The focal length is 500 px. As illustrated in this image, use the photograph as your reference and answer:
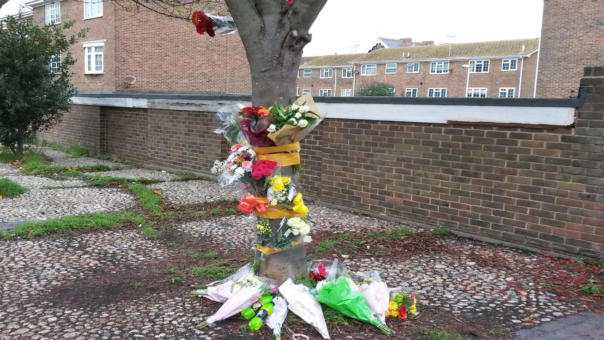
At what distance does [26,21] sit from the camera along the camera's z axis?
13847mm

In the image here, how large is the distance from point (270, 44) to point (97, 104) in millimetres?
12265

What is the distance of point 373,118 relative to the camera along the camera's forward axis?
777cm

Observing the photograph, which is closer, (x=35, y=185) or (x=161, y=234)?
(x=161, y=234)

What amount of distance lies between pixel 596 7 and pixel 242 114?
2838cm

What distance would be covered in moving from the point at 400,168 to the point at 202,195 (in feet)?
12.6

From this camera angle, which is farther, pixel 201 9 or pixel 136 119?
pixel 201 9

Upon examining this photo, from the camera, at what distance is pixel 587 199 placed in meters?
5.69

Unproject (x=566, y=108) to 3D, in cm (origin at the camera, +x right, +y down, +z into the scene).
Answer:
(300, -70, 577)

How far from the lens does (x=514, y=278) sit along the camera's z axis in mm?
5102

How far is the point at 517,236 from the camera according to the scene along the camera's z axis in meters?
6.27

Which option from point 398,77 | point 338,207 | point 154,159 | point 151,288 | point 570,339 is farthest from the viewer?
point 398,77

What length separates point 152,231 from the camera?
6.55 m

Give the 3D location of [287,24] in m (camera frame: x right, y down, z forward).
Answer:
(-0.12, -1.22, 4.22)

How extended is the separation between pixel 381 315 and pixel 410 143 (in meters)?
3.90

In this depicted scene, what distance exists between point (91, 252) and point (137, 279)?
1.16 m

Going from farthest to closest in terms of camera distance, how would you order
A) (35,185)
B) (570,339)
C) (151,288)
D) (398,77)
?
1. (398,77)
2. (35,185)
3. (151,288)
4. (570,339)

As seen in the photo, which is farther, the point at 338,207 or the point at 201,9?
the point at 201,9

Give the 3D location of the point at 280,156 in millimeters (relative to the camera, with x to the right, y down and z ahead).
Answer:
(-177, -116, 4181)

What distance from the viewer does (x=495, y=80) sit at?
1972 inches

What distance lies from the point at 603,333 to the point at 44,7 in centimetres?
3353

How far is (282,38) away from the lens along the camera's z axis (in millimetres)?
4224

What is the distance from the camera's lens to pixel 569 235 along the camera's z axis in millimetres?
5839
